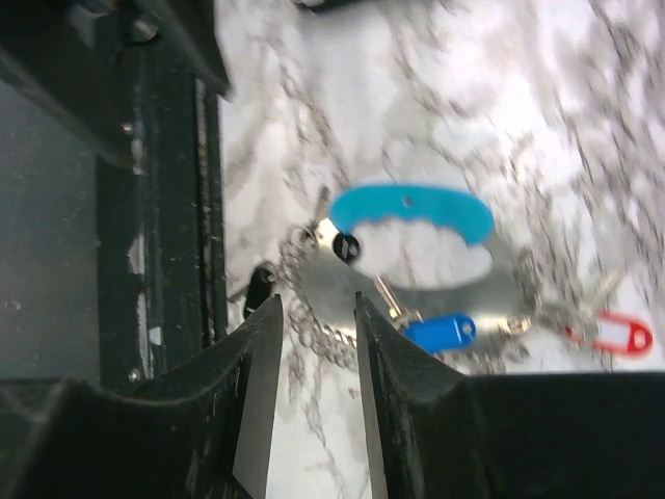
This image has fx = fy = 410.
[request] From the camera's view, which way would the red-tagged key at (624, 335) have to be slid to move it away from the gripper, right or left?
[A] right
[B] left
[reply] A
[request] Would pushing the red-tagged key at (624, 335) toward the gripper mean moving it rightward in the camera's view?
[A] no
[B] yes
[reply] A
